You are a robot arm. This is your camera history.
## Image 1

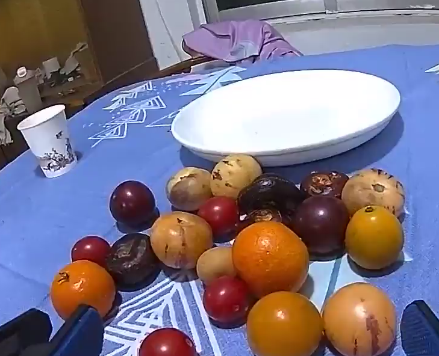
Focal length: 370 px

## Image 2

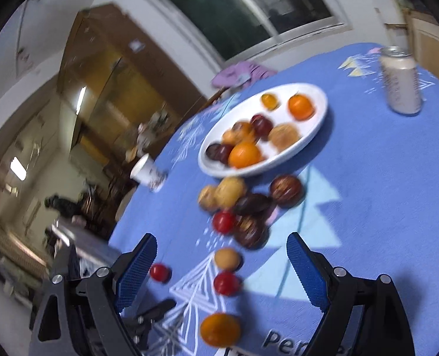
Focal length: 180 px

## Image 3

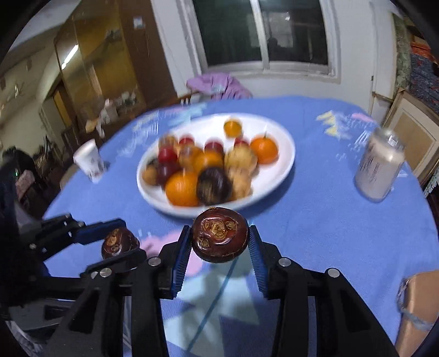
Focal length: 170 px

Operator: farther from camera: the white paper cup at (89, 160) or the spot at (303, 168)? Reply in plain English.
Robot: Of the white paper cup at (89, 160) and the spot at (303, 168), the one sitting further away is the white paper cup at (89, 160).
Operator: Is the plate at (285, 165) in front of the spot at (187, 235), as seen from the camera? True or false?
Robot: False.
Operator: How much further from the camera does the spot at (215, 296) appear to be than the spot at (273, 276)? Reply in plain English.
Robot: The camera's distance to the spot at (215, 296) is greater than its distance to the spot at (273, 276) by 0.073 meters.
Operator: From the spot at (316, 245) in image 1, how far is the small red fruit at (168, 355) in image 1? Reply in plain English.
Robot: Going straight from the spot at (316, 245) in image 1 to the small red fruit at (168, 355) in image 1 covers 0.116 meters.
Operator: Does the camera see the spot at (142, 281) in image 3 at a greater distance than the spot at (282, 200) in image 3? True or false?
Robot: False.
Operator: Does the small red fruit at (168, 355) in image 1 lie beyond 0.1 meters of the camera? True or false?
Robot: True.
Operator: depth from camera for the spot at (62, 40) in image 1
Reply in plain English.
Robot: Relative to the camera, the spot at (62, 40) in image 1 sits at a depth of 1.332 meters.
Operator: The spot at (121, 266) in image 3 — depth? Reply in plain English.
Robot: The spot at (121, 266) in image 3 lies at roughly 0.107 meters from the camera.
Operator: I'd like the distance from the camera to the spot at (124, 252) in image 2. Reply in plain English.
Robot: The spot at (124, 252) in image 2 sits 0.375 meters from the camera.
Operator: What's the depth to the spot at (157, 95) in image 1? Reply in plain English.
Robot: The distance from the camera to the spot at (157, 95) in image 1 comes out to 0.698 meters.
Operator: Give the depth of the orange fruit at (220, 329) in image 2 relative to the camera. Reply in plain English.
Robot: Seen from the camera, the orange fruit at (220, 329) in image 2 lies at a depth of 0.115 meters.
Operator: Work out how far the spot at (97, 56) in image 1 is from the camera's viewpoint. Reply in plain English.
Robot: Along the camera's viewing axis, the spot at (97, 56) in image 1 is 1.312 meters out.
